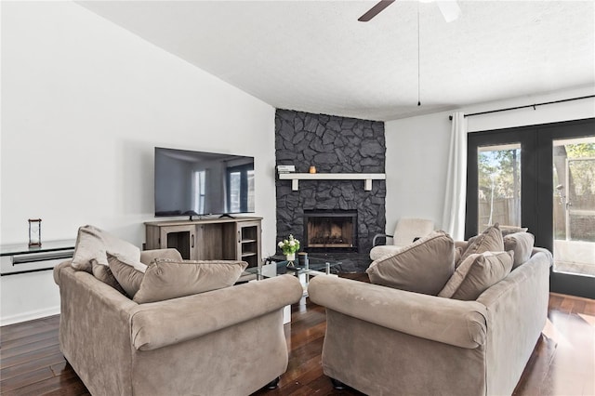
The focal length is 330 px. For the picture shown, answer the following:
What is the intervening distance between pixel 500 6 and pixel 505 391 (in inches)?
104

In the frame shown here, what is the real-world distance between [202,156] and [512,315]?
3656 millimetres

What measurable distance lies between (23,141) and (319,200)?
383 cm

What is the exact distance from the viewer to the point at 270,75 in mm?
4281

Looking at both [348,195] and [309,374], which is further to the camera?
[348,195]

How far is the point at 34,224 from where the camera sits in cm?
320

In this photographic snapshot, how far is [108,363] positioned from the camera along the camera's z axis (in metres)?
1.55

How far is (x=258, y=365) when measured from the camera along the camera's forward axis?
1.81 m

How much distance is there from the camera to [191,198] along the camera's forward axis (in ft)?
13.7

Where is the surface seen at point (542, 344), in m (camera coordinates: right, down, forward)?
(1.89, 1.13, 2.57)

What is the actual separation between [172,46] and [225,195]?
6.39ft

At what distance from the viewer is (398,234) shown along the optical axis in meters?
5.26

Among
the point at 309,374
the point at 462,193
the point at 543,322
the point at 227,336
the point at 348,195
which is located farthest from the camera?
the point at 348,195

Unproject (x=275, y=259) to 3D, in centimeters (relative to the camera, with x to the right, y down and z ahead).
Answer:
(-33, 94, 507)

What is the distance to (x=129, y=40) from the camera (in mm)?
3883

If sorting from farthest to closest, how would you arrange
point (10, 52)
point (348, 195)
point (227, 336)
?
point (348, 195) → point (10, 52) → point (227, 336)

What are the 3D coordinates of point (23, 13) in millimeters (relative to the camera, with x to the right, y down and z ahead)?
(-2583, -1741, 3148)

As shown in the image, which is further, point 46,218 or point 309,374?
point 46,218

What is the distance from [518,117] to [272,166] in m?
3.49

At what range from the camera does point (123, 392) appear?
141 centimetres

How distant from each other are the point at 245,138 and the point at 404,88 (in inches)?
92.9

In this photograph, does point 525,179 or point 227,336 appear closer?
point 227,336

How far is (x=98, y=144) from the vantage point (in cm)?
363
